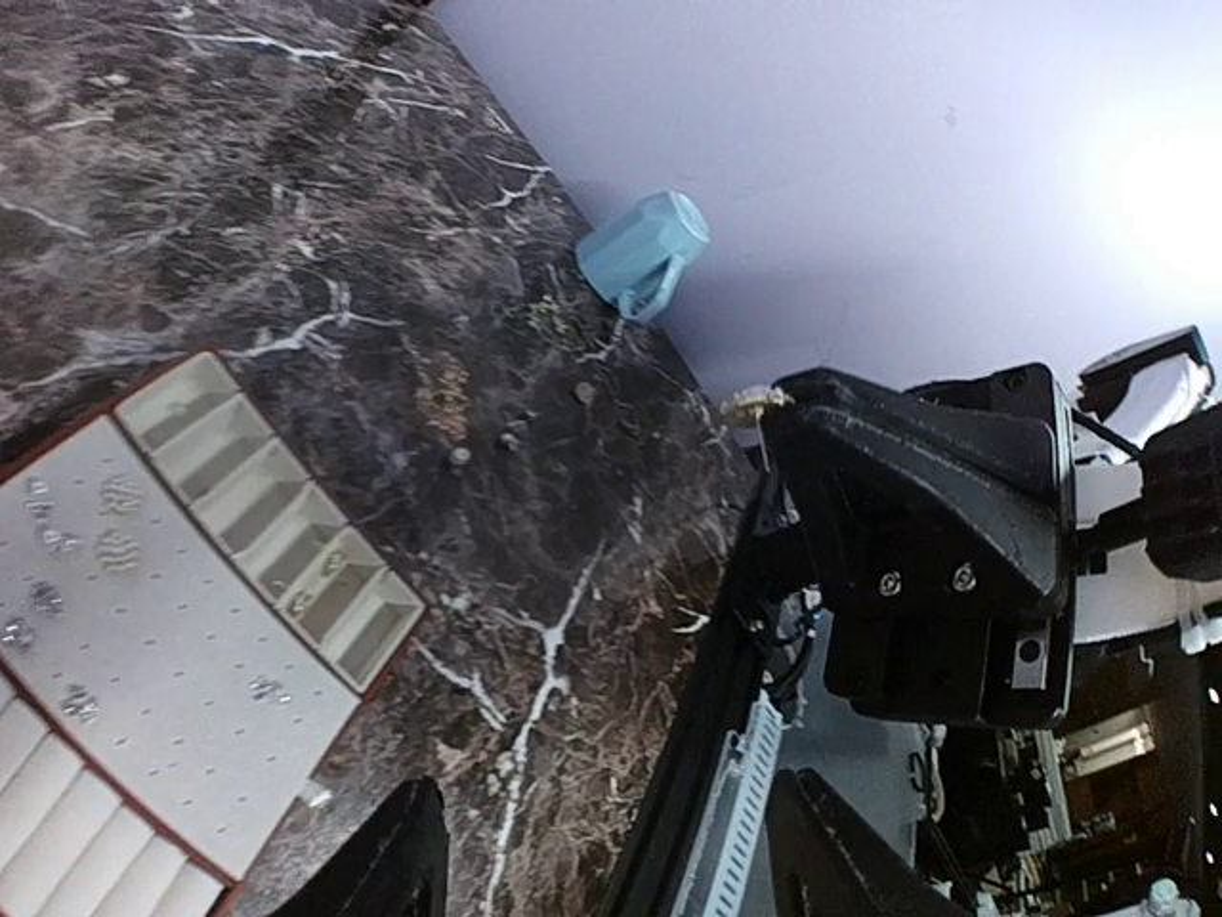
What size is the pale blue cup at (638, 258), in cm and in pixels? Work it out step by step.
Actual size ≈ 12.5 cm
Edge pixels: (601, 296), (694, 202)
Size in the image = sqrt((694 - 601)^2 + (296 - 202)^2) = 132 px
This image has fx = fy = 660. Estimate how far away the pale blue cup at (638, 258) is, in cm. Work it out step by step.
Depth = focal length * actual size / size in the image = 660 * 12.5 / 132 = 62.5 cm
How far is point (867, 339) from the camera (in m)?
0.68
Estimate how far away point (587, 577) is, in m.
0.42
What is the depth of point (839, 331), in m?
0.69
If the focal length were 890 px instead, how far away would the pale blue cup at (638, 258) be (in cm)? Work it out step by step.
Depth = focal length * actual size / size in the image = 890 * 12.5 / 132 = 84.3 cm
